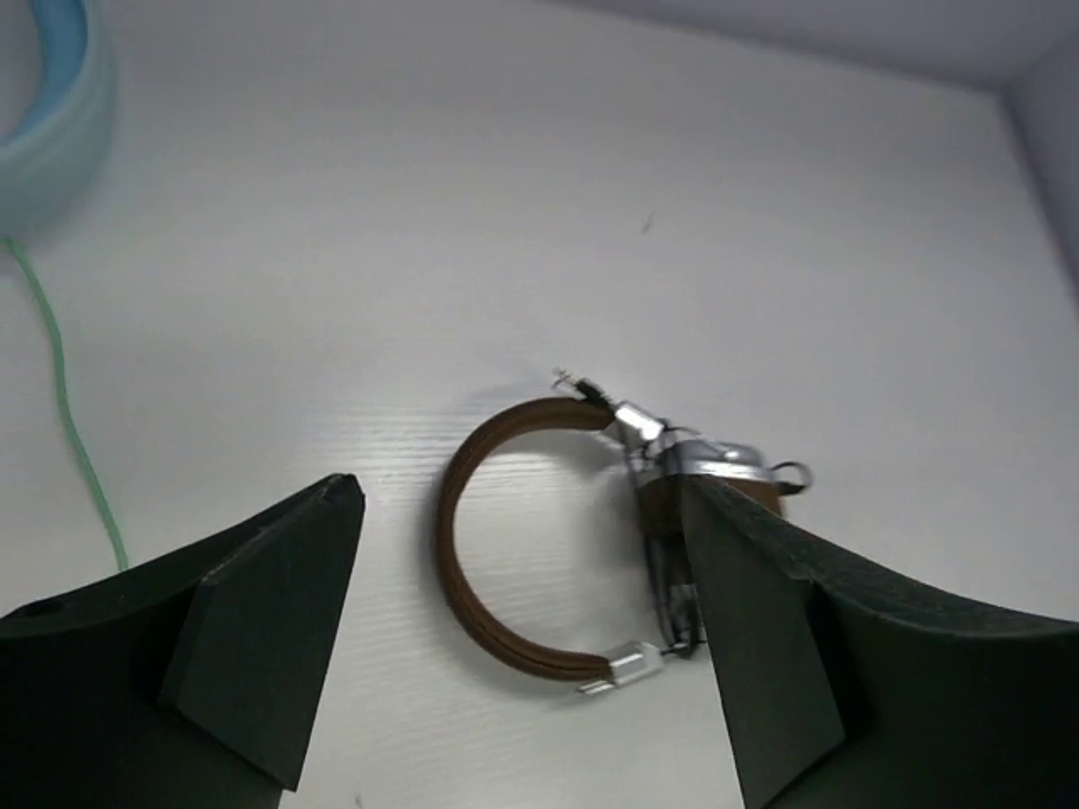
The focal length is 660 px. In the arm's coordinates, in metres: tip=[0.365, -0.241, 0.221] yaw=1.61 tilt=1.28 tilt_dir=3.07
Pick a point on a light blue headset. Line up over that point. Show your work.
Light blue headset: pixel (54, 152)
Going straight down, the gripper lands at: (392, 587)
Offset right in the picture ≈ -0.171 m
Offset up in the picture ≈ 0.177 m
Picture right, in the arm's axes = (cos(yaw), sin(yaw)) = (cos(1.61), sin(1.61)) = (-0.039, 0.999)
Picture up, in the arm's axes = (-sin(yaw), cos(yaw)) = (-0.999, -0.039)
Move = offset right × picture right + offset up × picture up = -0.171 × (-0.039, 0.999) + 0.177 × (-0.999, -0.039) = (-0.170, -0.178) m
Goal = tip + move = (0.365, -0.241) + (-0.170, -0.178) = (0.195, -0.419) m
Length of the move = √((-0.170)² + (-0.178)²) = 0.246 m
Lined up before the move (within 0.02 m)? 0.246 ≥ 0.02, so no
